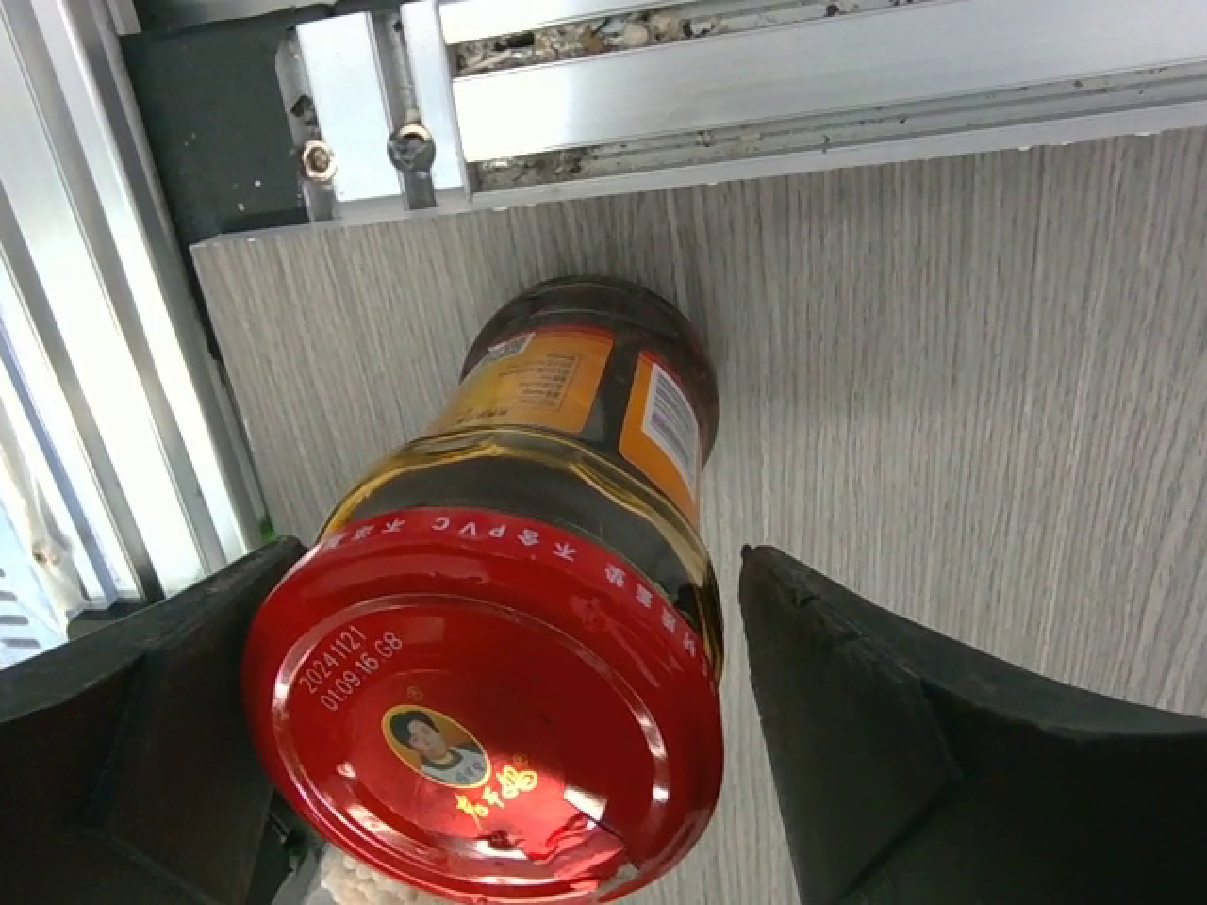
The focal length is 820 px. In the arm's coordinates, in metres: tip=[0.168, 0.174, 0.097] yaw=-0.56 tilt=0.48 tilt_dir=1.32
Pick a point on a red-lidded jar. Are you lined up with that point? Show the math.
Red-lidded jar: at (485, 655)
Where the gripper would land: (523, 554)
Offset right in the image ≈ 0.003 m
Offset up in the image ≈ 0.014 m (as if seen from straight overhead; perspective puts the point's pixel below the landing spot)
Image right, in the arm's axes = (cos(yaw), sin(yaw)) = (cos(-0.56), sin(-0.56)) = (0.847, -0.531)
Image up, in the arm's axes = (-sin(yaw), cos(yaw)) = (0.531, 0.847)
Move = offset right × image right + offset up × image up = 0.003 × (0.847, -0.531) + 0.014 × (0.531, 0.847) = (0.010, 0.010) m
Goal = tip + move = (0.168, 0.174) + (0.010, 0.010) = (0.178, 0.184) m
Distance to move = √(0.010² + 0.010²) = 0.014 m
Lined up (within 0.02 m)? 0.014 < 0.02, so yes
